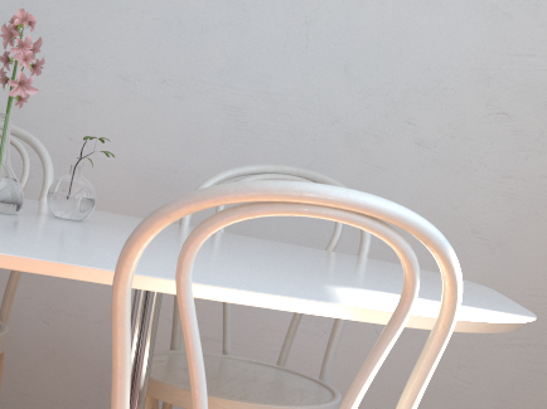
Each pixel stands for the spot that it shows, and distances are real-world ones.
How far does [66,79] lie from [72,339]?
0.64 m

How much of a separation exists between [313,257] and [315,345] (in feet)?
2.66

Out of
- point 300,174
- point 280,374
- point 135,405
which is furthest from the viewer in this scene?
point 300,174

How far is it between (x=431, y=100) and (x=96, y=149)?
82 centimetres

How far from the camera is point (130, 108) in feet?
8.92

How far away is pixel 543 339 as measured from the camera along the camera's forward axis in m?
2.76

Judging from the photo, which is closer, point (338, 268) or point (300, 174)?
point (338, 268)

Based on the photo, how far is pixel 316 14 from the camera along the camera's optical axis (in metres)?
2.71

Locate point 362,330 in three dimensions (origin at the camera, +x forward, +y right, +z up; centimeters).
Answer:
(275, 21, -30)

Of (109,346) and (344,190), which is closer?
(344,190)

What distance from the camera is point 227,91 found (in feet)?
8.92

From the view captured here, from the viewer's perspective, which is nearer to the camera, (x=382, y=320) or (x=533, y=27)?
(x=382, y=320)

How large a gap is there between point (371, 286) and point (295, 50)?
117 centimetres

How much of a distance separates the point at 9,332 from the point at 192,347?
5.31 ft

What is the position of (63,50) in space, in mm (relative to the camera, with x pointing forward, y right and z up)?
(2706, -516, 378)

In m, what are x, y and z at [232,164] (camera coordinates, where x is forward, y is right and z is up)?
(2.73, -0.10, 0.10)

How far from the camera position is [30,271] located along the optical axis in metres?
1.35

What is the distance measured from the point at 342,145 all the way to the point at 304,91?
0.16m

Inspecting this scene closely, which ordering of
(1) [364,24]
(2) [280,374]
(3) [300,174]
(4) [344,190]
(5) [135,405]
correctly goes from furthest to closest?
(1) [364,24] → (3) [300,174] → (2) [280,374] → (5) [135,405] → (4) [344,190]

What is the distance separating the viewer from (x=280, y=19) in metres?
2.71

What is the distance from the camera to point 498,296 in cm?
183

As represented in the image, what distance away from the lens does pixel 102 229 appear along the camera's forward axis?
1.85 metres

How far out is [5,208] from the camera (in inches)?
71.6
